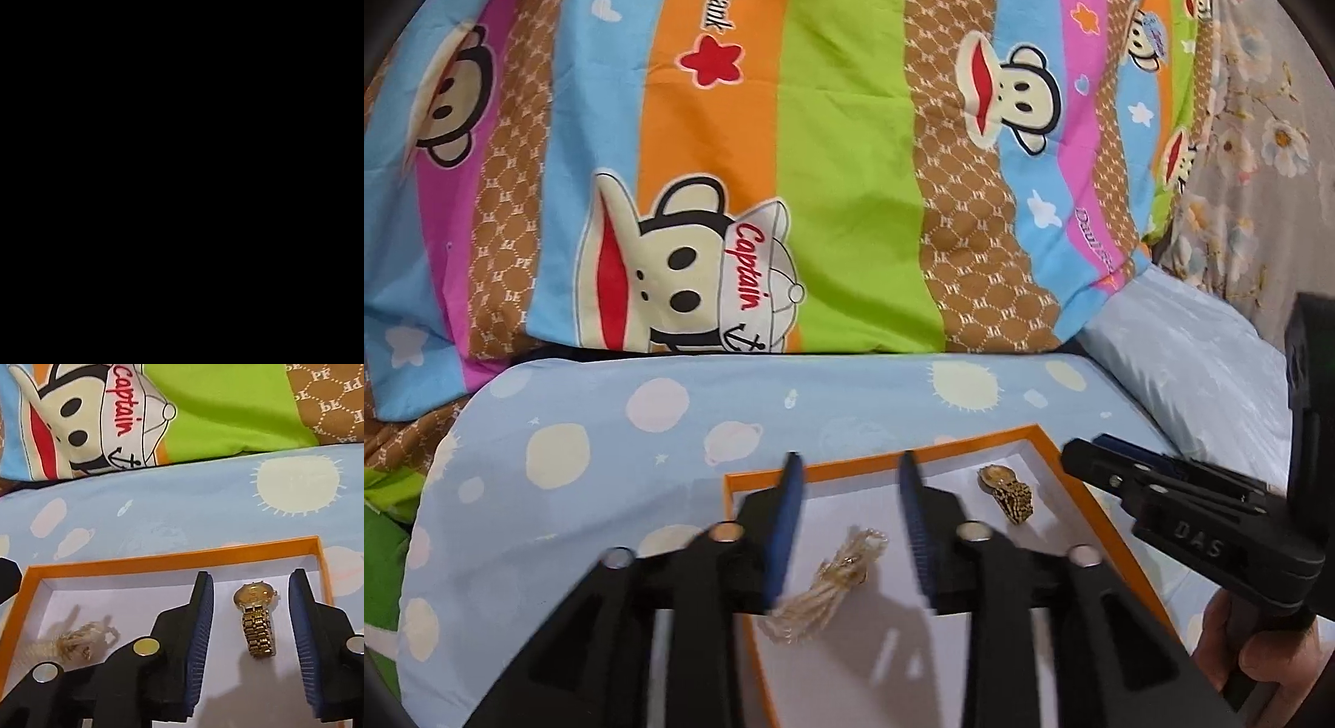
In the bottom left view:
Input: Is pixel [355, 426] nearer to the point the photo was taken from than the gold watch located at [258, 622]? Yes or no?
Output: no
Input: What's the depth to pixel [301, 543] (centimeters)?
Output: 17.0
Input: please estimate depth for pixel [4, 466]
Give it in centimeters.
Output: 42.5
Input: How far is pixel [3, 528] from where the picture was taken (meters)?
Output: 0.351
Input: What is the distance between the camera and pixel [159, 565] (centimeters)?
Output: 20.6
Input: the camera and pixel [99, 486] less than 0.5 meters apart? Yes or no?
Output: yes
